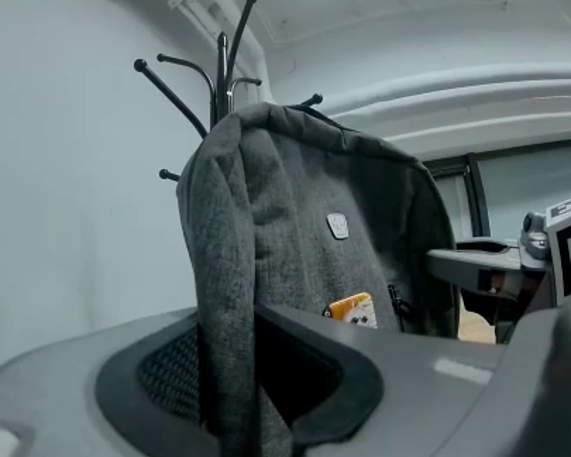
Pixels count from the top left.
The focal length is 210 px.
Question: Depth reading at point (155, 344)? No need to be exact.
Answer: 62 millimeters

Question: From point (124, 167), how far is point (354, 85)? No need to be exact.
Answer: 1684 millimeters

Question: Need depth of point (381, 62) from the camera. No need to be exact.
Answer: 1405 millimeters

